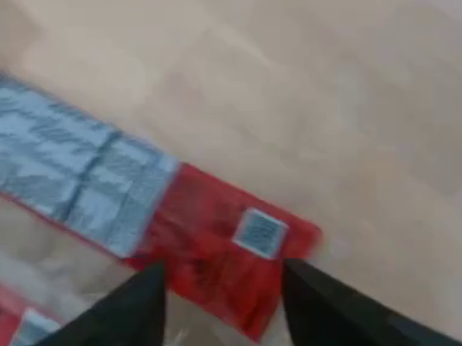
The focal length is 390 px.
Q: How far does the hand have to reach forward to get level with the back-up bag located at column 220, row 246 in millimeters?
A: 17 mm.
